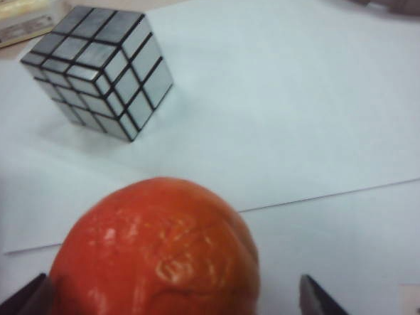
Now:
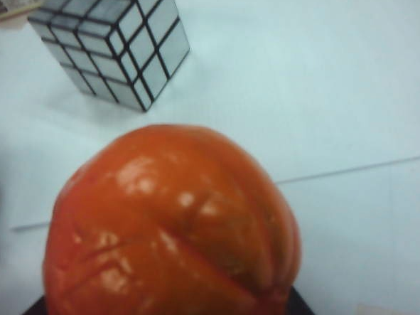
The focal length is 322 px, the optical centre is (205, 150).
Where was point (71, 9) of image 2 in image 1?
[61, 53]
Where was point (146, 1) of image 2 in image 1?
[130, 45]
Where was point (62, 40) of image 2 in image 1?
[53, 80]
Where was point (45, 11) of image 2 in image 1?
[36, 54]
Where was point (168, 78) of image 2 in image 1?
[153, 110]
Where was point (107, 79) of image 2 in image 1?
[95, 113]
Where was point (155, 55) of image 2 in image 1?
[140, 91]
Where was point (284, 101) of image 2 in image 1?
[256, 133]
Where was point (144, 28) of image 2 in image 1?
[129, 69]
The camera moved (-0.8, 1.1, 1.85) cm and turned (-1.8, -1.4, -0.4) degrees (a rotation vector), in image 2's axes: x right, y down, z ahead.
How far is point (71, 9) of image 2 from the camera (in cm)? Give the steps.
Match in image 1: (61, 53)
Lens distortion: small
Corrected for the turn = (61, 53) rotated by (1.8, 1.4, 0.4) degrees = (70, 42)
Disparity in y = 42 - 9 = 33 px
Pixels from centre = 42 - 150 = -108 px
Depth = (focal length * move down - pixels from centre * move ahead) / disparity = (322 * 1.1 - (-108) * 1.85) / 33 = (354.2 - (-199.8)) / 33 = 554 / 33 = 16.8 cm
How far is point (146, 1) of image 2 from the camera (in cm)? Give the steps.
Match in image 1: (130, 45)
Lens distortion: small
Corrected for the turn = (130, 45) rotated by (1.8, 1.4, 0.4) degrees = (138, 34)
Disparity in y = 34 - 1 = 33 px
Pixels from centre = 34 - 150 = -116 px
Depth = (focal length * move down - pixels from centre * move ahead) / disparity = (322 * 1.1 - (-116) * 1.85) / 33 = (354.2 - (-214.6)) / 33 = 568.8 / 33 = 17.2 cm
